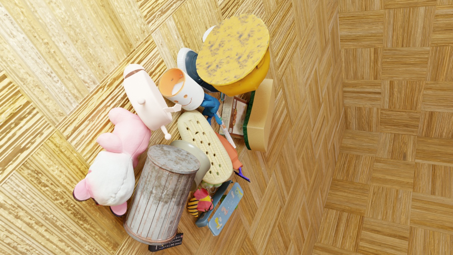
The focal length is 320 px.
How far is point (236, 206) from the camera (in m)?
1.185
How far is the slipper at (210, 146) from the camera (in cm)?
99.0
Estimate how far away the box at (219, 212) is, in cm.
111.2
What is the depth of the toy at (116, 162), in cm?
70.0
